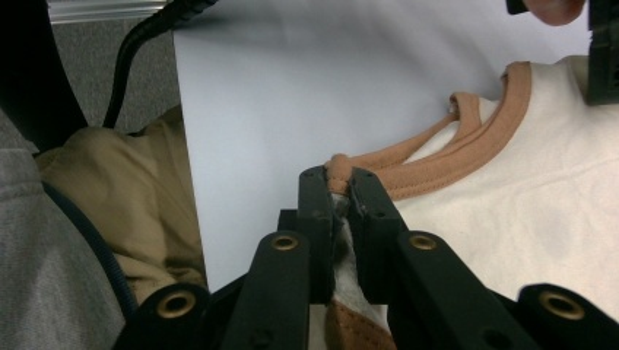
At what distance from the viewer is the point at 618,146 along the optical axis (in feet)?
0.55

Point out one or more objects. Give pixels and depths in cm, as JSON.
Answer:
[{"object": "cream cloth", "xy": [539, 212], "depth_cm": 14.2}]

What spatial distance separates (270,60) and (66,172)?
0.558ft

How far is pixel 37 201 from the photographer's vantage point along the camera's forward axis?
5.47 inches

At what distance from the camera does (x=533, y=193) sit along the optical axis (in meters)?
0.15

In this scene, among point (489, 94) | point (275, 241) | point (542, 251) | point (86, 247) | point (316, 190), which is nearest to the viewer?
point (275, 241)

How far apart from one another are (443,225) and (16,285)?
16.5 cm

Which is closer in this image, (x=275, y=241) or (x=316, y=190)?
(x=275, y=241)

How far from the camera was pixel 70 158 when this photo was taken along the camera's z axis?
23.4cm

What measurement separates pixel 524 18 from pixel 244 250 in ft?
0.81

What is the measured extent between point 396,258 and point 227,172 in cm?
10.0

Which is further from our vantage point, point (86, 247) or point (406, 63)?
point (406, 63)

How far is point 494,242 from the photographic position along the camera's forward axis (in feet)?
0.43

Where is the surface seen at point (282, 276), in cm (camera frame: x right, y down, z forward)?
(-0.5, 1.9, 6.1)

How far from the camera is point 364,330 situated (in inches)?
3.27

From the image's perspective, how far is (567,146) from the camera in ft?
0.54

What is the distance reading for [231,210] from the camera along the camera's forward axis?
14.2cm

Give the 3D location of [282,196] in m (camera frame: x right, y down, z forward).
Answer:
(-0.012, 0.010, 0.147)
